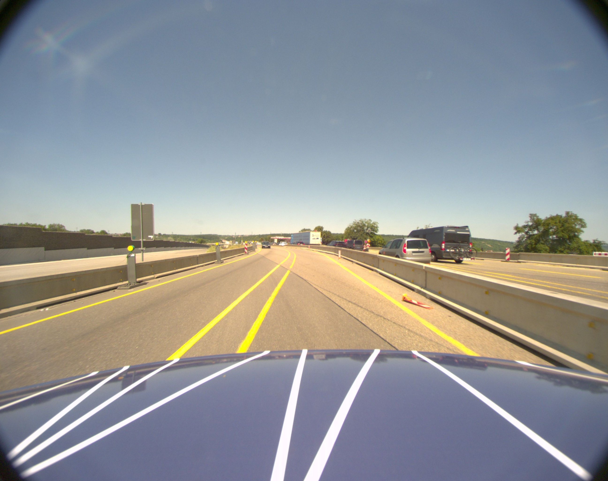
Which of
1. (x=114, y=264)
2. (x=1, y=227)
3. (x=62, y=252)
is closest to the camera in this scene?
(x=114, y=264)

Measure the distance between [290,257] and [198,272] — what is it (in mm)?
9213

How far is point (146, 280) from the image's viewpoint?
8.72m

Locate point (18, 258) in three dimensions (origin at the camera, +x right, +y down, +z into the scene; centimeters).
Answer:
(-3884, 212, 2895)

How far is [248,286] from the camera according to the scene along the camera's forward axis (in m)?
7.74

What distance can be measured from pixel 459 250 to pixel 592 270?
855 cm

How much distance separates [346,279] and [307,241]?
141 ft

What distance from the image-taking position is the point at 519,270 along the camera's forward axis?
11.8 m

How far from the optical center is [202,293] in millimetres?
6930

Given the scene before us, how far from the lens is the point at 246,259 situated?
1797 cm

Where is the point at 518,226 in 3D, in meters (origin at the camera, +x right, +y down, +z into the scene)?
(50.60, -3.88, 50.76)

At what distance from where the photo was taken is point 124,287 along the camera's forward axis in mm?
7647

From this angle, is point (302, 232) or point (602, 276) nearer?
point (602, 276)

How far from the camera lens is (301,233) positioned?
52.7 meters

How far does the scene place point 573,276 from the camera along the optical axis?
10.0 m

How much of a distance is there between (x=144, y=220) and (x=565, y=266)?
86.5ft

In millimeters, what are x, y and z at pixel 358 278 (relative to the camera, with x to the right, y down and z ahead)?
(2236, 1485, 8983)

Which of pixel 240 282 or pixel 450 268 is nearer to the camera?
pixel 240 282

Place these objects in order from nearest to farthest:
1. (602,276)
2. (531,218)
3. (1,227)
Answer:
1. (602,276)
2. (1,227)
3. (531,218)

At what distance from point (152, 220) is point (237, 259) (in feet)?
26.6

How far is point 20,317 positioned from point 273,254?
18.4 meters

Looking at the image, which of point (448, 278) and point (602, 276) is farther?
point (602, 276)

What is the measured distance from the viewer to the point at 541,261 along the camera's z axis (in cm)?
1573
